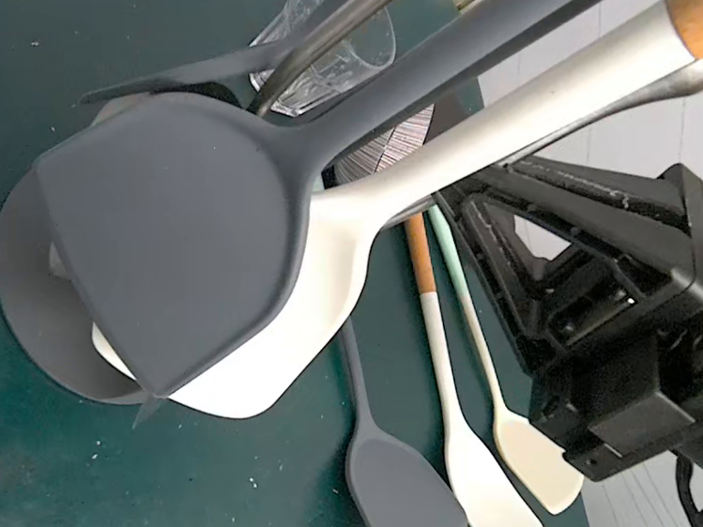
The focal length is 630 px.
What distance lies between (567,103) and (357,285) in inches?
3.67

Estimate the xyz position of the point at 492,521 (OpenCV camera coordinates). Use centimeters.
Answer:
(11.0, 19.5, 50.5)

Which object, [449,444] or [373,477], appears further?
[449,444]

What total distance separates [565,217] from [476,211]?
0.089 feet

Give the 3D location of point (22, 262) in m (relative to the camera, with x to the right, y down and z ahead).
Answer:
(-0.166, 0.000, 0.304)

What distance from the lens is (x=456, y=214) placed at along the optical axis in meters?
0.22

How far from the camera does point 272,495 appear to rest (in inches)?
15.14

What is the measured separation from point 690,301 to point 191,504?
0.866 feet

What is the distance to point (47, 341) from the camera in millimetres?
302

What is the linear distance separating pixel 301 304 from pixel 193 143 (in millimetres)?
68

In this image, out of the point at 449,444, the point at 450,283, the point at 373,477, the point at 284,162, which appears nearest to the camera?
the point at 284,162

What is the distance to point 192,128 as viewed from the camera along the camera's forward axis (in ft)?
0.69

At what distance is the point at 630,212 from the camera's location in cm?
21.2

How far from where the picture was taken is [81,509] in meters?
0.29

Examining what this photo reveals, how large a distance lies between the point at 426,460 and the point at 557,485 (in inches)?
5.90

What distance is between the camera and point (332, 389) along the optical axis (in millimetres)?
457

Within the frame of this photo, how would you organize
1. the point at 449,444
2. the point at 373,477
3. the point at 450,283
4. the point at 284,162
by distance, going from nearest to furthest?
1. the point at 284,162
2. the point at 373,477
3. the point at 449,444
4. the point at 450,283

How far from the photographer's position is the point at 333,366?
1.525 ft

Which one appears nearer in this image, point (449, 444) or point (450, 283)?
point (449, 444)

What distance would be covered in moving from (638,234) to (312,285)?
10.9 cm

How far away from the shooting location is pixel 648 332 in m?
0.20

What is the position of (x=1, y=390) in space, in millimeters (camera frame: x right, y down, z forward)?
(-166, 56, 281)
